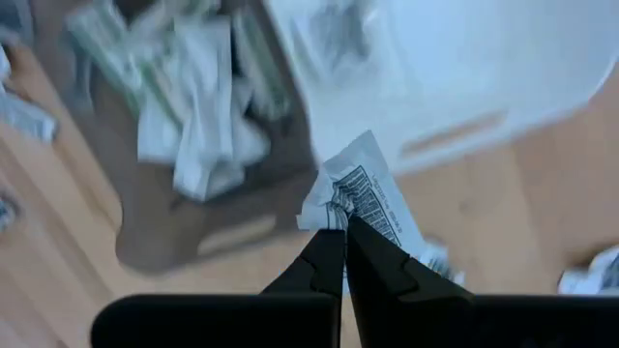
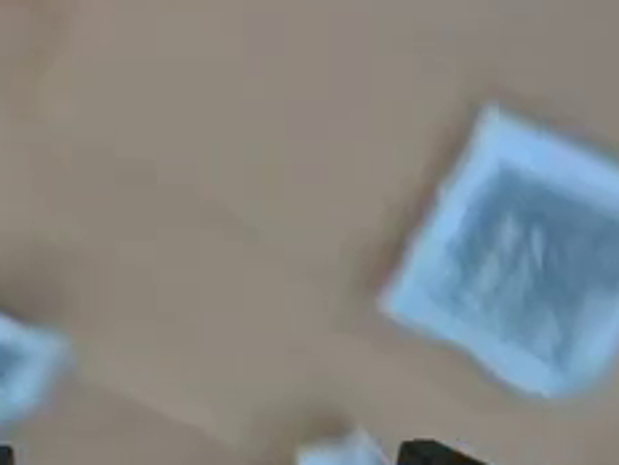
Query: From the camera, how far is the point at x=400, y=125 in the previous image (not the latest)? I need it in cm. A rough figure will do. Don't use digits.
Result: twenty-two centimetres
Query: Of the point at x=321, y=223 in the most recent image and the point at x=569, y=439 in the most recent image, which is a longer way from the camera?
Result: the point at x=569, y=439 in the most recent image
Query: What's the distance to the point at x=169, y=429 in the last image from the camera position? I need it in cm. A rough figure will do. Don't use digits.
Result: twenty centimetres
